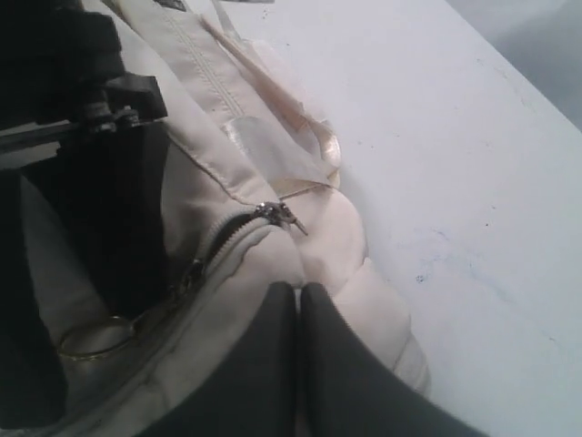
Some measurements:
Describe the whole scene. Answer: A pale, soft, pinkish-beige fabric item, possibly a bag or pouch, lies on a white surface. It has a metal zipper with a pull tab and a metal ring near the lower left. Dark parts, likely from the gripper, cover the left side and the bottom middle of the view.
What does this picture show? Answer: It shows a close-up of a pale fabric item with a partly visible zipper, lying on a white surface with dark gripper parts in front of it.
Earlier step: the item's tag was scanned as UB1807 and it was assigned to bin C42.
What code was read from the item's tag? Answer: UB1807
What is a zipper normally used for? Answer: It is used to open and close an opening in fabric, such as on a bag or a piece of clothing.
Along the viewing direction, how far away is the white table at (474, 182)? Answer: 45.6 centimeters.
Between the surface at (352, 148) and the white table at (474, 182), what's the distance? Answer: 13.1 centimeters.
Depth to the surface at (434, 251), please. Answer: 40.5 centimeters.
